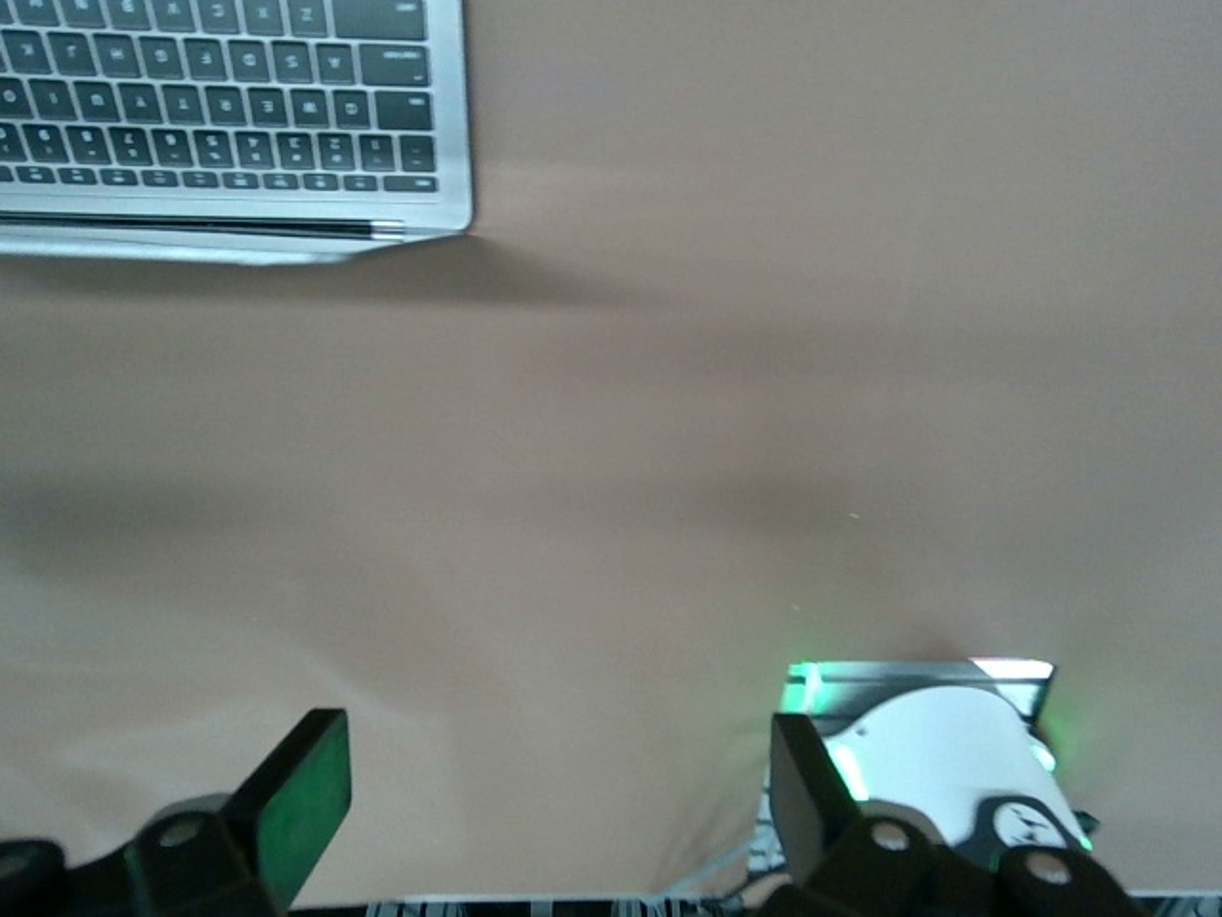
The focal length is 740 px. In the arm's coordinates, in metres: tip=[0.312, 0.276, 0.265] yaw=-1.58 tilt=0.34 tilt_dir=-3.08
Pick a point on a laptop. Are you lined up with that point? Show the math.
Laptop: at (243, 132)
Going straight down, the gripper lands at: (575, 354)
Error right in the image ~ -0.151 m
Error up in the image ~ 0.116 m
Image right, in the arm's axes = (cos(yaw), sin(yaw)) = (cos(-1.58), sin(-1.58)) = (-0.009, -1.000)
Image up, in the arm's axes = (-sin(yaw), cos(yaw)) = (1.000, -0.009)
Move = error right * image right + error up * image up = -0.151 * (-0.009, -1.000) + 0.116 * (1.000, -0.009) = (0.117, 0.150) m
New position = tip + move = (0.312, 0.276) + (0.117, 0.150) = (0.429, 0.426) m
Distance to move = sqrt(0.117**2 + 0.150**2) = 0.190 m
Lined up (within 0.02 m)? 0.190 >= 0.02, so no
